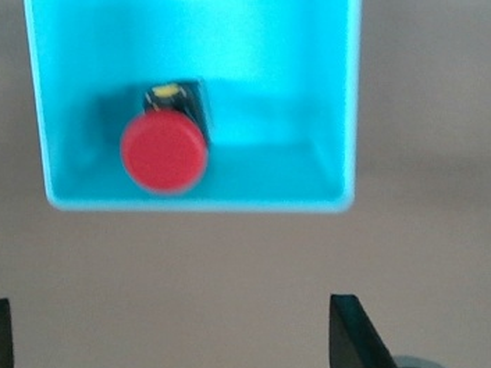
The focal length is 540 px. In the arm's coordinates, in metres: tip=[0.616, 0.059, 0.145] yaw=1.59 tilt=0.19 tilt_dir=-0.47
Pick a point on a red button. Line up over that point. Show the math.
Red button: at (164, 149)
Going straight down, the gripper lands at: (211, 155)
Error right in the picture ≈ -0.016 m
Error up in the picture ≈ 0.024 m
Picture right, in the arm's axes = (cos(yaw), sin(yaw)) = (cos(1.59), sin(1.59)) = (-0.019, 1.000)
Picture up, in the arm's axes = (-sin(yaw), cos(yaw)) = (-1.000, -0.019)
Move = error right × picture right + error up × picture up = -0.016 × (-0.019, 1.000) + 0.024 × (-1.000, -0.019) = (-0.024, -0.016) m
Target = tip + move = (0.616, 0.059) + (-0.024, -0.016) = (0.592, 0.043) m
Distance to move = √((-0.024)² + (-0.016)²) = 0.029 m
Lined up already (within 0.02 m)? 0.029 ≥ 0.02, so no
